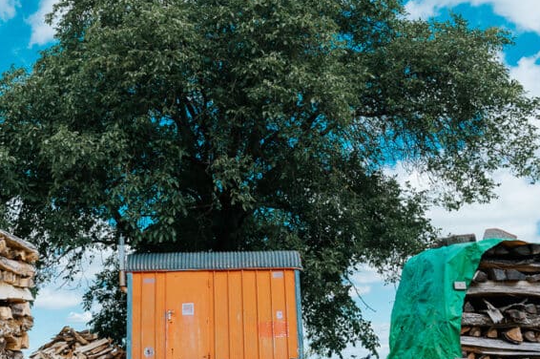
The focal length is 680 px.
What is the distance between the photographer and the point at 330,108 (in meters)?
15.9

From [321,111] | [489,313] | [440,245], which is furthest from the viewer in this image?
[321,111]

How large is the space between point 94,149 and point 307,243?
6.22 metres

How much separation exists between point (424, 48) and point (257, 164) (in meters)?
5.41

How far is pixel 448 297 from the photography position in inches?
197

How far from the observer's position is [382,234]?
60.3 ft

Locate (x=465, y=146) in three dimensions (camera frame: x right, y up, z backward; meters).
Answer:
(5.31, 0.88, -19.15)

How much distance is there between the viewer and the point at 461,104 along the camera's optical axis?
1877 centimetres

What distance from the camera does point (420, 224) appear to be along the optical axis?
19034 mm

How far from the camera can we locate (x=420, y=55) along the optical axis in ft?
60.3

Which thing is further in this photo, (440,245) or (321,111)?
(321,111)

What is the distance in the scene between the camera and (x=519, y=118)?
1919 cm

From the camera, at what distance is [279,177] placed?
57.7 ft

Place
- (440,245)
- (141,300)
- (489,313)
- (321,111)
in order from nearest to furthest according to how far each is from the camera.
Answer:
(489,313)
(440,245)
(141,300)
(321,111)

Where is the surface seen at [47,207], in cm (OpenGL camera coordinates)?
(-536, -67, -1593)

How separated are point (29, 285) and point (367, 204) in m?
13.1

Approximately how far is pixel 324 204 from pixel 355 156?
1812mm

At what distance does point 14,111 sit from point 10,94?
0.58m

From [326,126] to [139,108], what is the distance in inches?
188

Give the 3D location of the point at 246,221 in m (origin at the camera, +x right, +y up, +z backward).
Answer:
(-0.61, -1.10, -17.54)

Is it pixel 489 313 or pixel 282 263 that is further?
pixel 282 263

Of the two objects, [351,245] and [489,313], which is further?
[351,245]

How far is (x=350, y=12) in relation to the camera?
1975 centimetres
